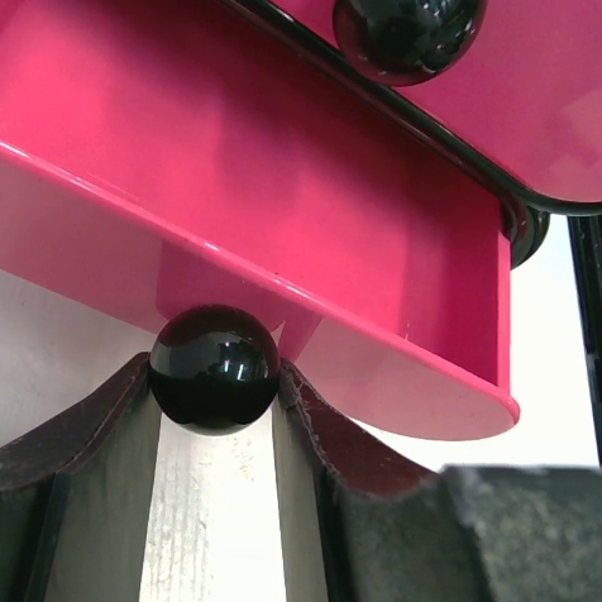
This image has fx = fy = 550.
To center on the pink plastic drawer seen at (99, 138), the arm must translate left.
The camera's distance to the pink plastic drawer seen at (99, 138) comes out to 6.3 inches.
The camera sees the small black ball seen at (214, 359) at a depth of 4.7 inches.
